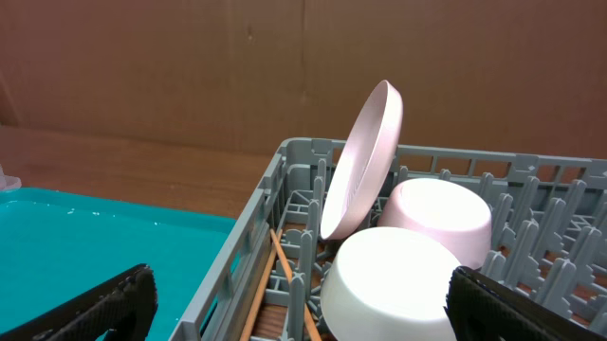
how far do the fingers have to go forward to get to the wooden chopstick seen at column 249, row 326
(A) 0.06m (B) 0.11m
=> (B) 0.11m
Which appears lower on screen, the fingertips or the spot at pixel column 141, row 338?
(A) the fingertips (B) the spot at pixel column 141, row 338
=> (B) the spot at pixel column 141, row 338
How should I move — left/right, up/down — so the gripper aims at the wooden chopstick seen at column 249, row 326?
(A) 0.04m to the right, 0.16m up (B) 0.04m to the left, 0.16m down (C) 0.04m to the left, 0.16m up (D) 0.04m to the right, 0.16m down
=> (B) 0.04m to the left, 0.16m down
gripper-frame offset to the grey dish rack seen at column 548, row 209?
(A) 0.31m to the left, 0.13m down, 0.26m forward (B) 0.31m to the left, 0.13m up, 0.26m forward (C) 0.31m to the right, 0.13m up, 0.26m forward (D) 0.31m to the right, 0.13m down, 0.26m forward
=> (D) 0.31m to the right, 0.13m down, 0.26m forward
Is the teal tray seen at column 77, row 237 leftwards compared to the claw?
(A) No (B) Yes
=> (B) Yes
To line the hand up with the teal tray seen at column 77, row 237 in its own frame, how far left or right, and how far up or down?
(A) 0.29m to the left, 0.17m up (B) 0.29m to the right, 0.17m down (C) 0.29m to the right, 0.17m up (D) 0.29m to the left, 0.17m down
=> (D) 0.29m to the left, 0.17m down
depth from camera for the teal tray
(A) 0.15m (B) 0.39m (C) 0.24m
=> (B) 0.39m
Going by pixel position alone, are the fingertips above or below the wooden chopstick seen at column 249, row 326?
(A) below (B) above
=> (B) above
